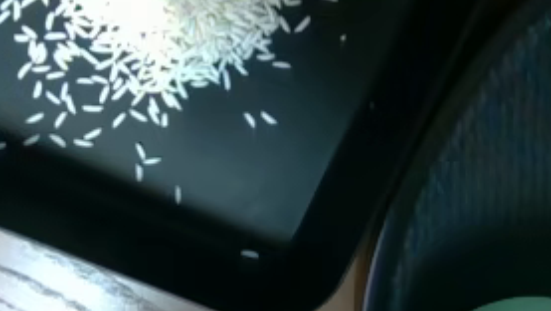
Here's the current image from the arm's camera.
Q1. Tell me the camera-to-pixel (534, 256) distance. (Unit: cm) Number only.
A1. 25.4

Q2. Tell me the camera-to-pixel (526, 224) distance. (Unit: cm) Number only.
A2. 25.1

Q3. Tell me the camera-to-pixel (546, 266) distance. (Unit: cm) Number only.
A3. 25.5

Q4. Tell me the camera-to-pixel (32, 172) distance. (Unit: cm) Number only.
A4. 22.8

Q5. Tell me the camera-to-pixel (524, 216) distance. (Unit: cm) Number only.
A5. 25.0

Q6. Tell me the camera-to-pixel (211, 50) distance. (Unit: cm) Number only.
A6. 22.6

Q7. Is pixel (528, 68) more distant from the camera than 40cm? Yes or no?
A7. No.

